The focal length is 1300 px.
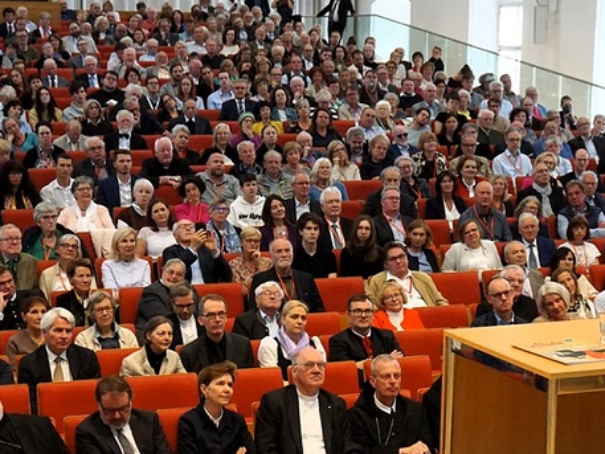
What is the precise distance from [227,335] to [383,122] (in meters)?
6.31

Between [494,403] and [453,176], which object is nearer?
[494,403]

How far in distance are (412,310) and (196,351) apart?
1375 mm

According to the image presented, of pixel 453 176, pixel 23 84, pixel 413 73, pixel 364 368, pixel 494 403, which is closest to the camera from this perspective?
pixel 494 403

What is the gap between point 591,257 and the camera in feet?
28.4

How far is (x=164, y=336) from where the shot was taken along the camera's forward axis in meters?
6.01

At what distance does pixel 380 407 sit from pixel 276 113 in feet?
22.8

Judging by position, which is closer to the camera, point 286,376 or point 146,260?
point 286,376

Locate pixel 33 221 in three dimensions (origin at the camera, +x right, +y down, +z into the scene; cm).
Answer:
(-177, -3, 862)

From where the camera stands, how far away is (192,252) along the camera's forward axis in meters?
8.03

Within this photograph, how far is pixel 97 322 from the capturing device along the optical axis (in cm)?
643

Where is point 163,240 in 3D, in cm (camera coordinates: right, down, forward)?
(-89, 9, 838)

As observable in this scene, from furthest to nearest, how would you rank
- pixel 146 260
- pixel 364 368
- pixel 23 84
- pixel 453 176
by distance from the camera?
pixel 23 84 → pixel 453 176 → pixel 146 260 → pixel 364 368

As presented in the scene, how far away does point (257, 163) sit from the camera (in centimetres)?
1045

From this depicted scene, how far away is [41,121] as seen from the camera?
11189 mm

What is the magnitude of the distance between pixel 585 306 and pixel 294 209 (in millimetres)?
2622

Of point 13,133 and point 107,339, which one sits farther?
point 13,133

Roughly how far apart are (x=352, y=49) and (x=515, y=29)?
4.22 m

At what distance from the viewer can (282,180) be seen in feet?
32.4

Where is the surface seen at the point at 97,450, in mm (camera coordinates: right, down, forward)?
(-784, 856, 4981)

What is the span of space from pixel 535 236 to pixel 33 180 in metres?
3.64

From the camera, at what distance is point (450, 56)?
15832 millimetres

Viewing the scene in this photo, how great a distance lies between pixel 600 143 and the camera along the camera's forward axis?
1205 centimetres
